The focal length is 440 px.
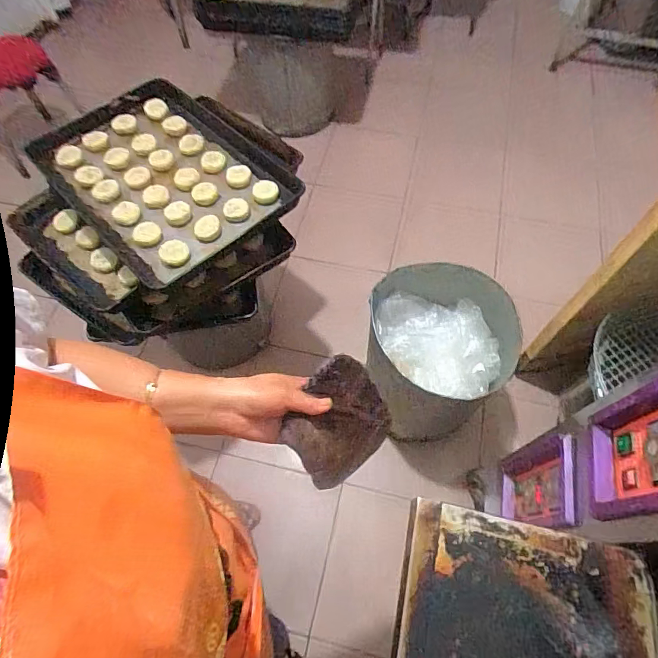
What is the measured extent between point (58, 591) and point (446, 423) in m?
1.239

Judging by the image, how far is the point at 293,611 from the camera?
3.954 ft

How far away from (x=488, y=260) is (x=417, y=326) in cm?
103.7

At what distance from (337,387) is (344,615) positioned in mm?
985

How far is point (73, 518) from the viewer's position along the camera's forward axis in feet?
0.683

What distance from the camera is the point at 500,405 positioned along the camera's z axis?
1.431 m

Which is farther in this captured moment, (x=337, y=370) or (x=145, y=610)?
(x=337, y=370)

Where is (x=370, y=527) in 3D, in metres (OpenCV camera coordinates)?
(0.125, 0.590, 1.306)

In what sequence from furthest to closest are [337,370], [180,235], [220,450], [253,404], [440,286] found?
[220,450] > [440,286] > [180,235] > [337,370] > [253,404]

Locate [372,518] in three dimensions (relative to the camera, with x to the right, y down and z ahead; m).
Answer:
(0.129, 0.568, 1.316)

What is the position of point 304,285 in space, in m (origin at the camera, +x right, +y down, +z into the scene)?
(-0.092, -0.166, 1.671)

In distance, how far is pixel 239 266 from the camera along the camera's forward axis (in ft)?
3.251

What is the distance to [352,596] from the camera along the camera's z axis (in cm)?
122.0

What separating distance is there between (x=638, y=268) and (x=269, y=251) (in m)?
0.839

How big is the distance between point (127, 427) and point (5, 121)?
237.1 cm

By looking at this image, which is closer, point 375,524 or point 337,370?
point 337,370

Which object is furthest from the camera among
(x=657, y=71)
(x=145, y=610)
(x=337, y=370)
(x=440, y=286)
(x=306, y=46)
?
(x=657, y=71)

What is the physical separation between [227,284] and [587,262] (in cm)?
173.5

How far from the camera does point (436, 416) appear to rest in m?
1.296

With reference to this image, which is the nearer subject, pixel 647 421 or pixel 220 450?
pixel 647 421

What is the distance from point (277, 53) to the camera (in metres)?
1.838

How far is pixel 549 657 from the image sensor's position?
0.480 metres

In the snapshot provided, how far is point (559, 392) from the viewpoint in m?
1.460
